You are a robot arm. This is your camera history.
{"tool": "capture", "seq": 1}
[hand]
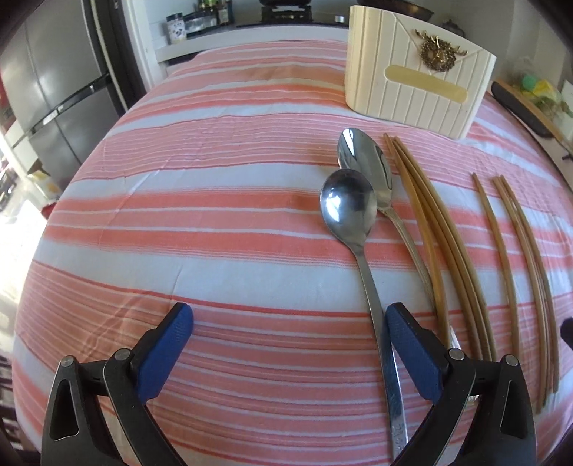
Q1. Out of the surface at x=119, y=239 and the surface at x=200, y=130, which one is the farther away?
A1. The surface at x=200, y=130

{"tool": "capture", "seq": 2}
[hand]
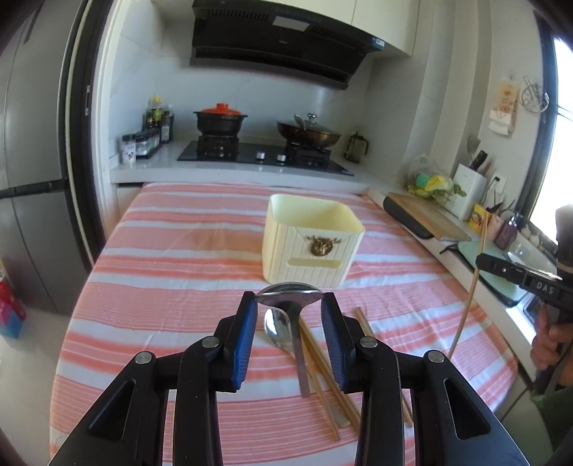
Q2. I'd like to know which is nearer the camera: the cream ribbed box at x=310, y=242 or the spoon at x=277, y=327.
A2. The spoon

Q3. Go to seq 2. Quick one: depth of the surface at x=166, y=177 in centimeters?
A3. 69.4 cm

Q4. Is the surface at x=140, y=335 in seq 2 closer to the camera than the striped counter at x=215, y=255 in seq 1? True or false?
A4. False

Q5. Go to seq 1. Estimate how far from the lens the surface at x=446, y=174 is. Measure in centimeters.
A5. 16.5 cm

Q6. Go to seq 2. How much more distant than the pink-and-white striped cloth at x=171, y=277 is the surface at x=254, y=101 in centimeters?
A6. 77.3 cm

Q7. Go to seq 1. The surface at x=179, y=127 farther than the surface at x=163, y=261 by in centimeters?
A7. 8.8 cm

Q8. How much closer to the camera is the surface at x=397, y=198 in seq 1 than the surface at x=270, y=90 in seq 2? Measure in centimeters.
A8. 97.4 cm

